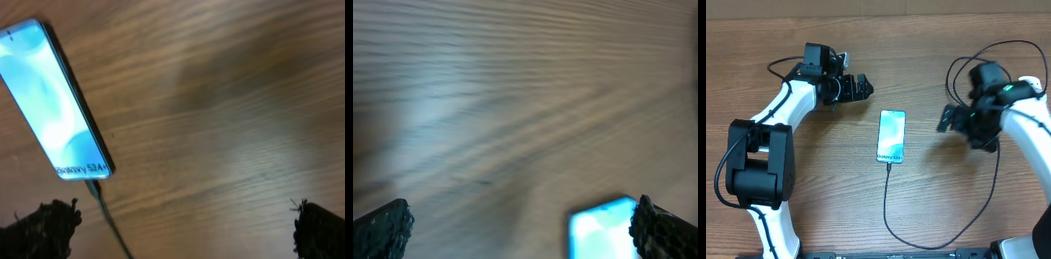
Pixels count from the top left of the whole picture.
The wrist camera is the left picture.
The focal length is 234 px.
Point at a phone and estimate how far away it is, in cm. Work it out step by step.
Position in the image: (49, 101)
Edge pixels: (11, 25), (90, 181)
Span in the image = sqrt((90 - 11)^2 + (181 - 25)^2) = 175 px
Physical span: about 17.3 cm
Depth = focal length * physical span / span in the image = 234 * 17.3 / 175 = 23.1 cm
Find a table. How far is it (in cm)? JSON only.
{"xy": [248, 86], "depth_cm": 18.6}
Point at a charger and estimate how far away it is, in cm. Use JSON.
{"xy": [108, 215], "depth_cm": 30.6}
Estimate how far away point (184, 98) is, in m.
0.205
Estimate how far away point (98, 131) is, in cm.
24.6
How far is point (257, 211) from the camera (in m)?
0.242
